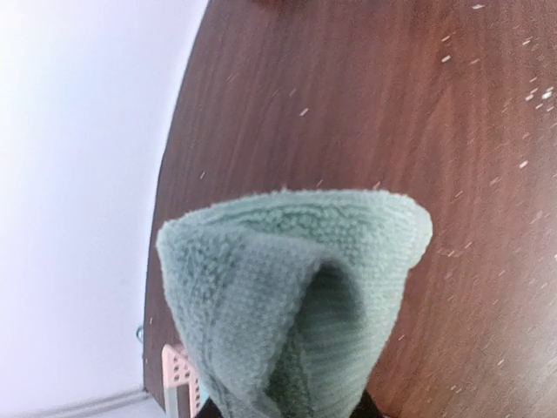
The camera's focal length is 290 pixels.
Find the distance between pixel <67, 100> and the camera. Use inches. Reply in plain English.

Pixel <67, 100> sits about 13.8 inches away.

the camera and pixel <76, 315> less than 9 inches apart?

no

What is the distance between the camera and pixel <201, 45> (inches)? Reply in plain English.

Roughly 16.9 inches.

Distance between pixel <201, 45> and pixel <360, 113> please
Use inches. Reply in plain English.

About 13.4 inches, straight-line.

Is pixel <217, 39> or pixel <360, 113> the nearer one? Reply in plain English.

Pretty sure it's pixel <360, 113>.

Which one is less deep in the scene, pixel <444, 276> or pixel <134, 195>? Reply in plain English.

Pixel <444, 276> is in front.

